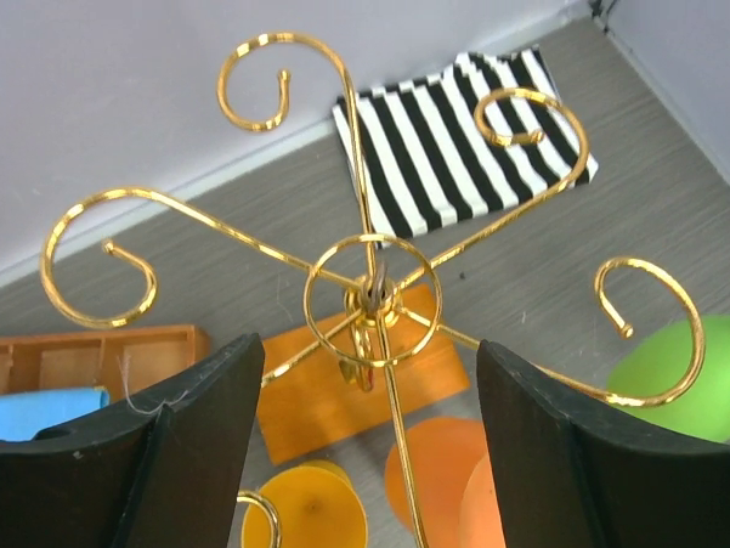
In the photo, the blue cloth at (17, 416) is found to the left of the gripper.
The left/right gap between the gripper fingers and the striped cloth at (436, 176) measures 7.3 cm to the right.
